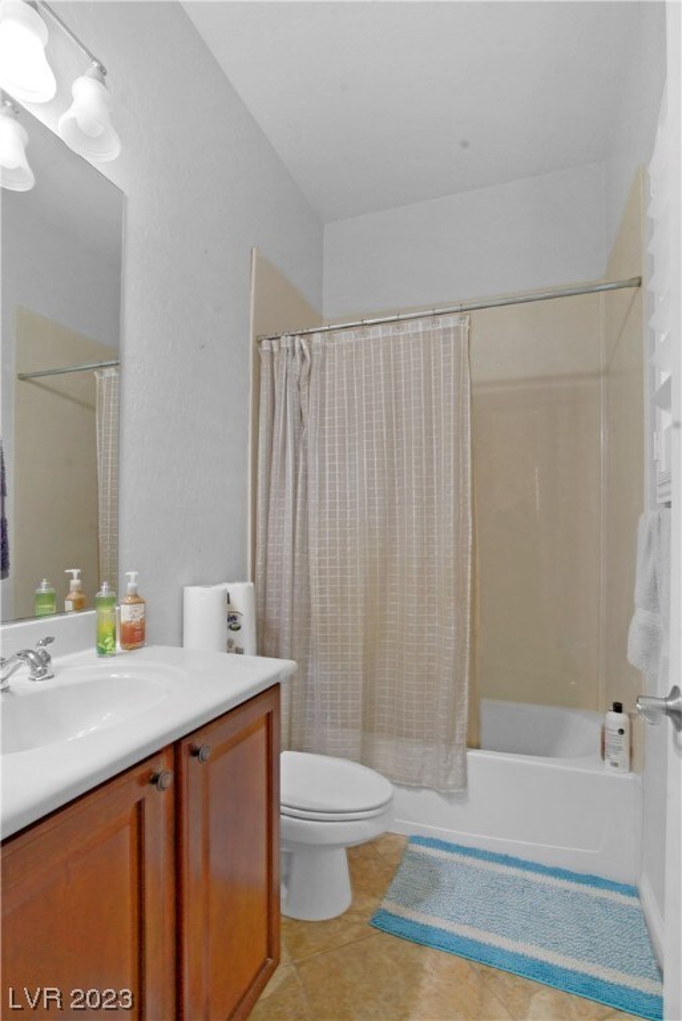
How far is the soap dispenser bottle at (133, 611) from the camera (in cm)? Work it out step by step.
Edge pixels: (132, 571), (132, 650)
Physical span ~ 21.0 cm
Span in pixels = 650 - 571 = 79 px
Focal length ~ 500 px
Depth = focal length * physical span / span in pixels = 500 * 21.0 / 79 = 132.9 cm
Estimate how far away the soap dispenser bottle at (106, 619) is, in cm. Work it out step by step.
Edge pixels: (106, 581), (106, 656)
Physical span ~ 18.8 cm
Span in pixels = 656 - 581 = 75 px
Depth = focal length * physical span / span in pixels = 500 * 18.8 / 75 = 125.3 cm
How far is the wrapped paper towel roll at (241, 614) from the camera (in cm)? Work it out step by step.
Edge pixels: (240, 582), (242, 654)
Physical span ~ 25.6 cm
Span in pixels = sqrt((242 - 240)**2 + (654 - 582)**2) = 72 px
Depth = focal length * physical span / span in pixels = 500 * 25.6 / 72 = 177.8 cm
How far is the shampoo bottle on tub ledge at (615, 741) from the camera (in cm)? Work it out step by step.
Edge pixels: (617, 701), (617, 770)
Physical span ~ 24.5 cm
Span in pixels = 770 - 701 = 69 px
Depth = focal length * physical span / span in pixels = 500 * 24.5 / 69 = 177.5 cm
